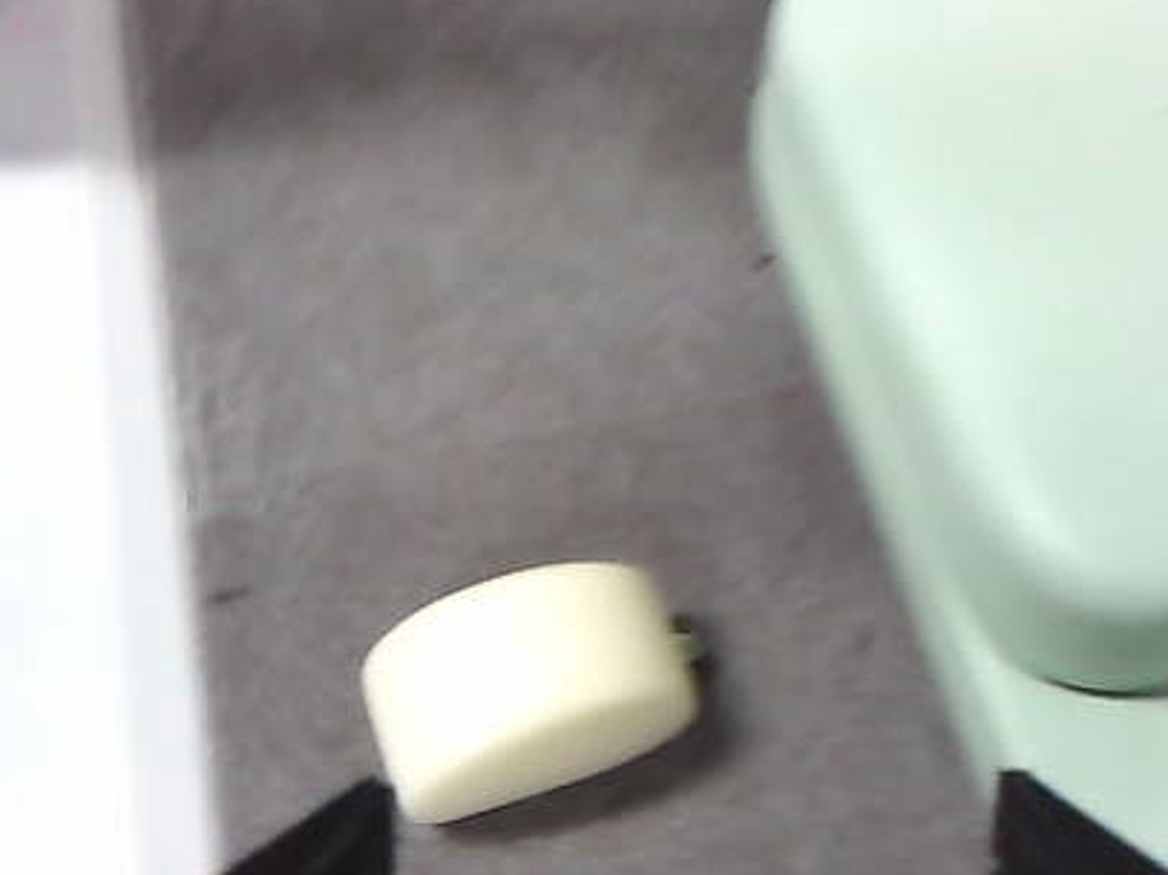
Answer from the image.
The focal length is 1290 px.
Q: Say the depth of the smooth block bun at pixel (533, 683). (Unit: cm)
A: about 24.3 cm
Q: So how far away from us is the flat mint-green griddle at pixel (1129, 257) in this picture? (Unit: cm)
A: about 22.4 cm
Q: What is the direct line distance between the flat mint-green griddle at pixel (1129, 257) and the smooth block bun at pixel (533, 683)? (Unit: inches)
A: about 5.2 in
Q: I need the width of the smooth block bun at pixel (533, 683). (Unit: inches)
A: about 1.7 in
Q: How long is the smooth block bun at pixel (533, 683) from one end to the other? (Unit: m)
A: about 0.065 m
